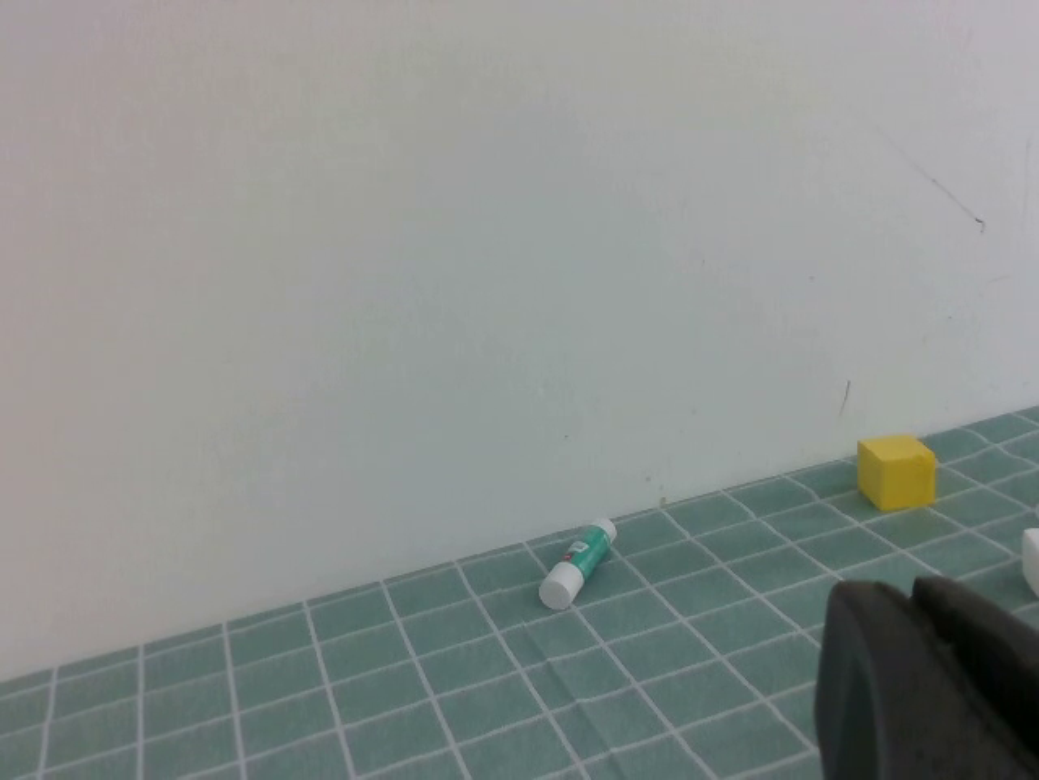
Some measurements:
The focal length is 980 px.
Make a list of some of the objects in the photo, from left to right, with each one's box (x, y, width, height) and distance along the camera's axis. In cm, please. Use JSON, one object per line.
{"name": "green and white tube", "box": [539, 520, 78, 89], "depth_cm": 58.3}
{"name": "yellow cube", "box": [857, 436, 80, 74], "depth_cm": 64.1}

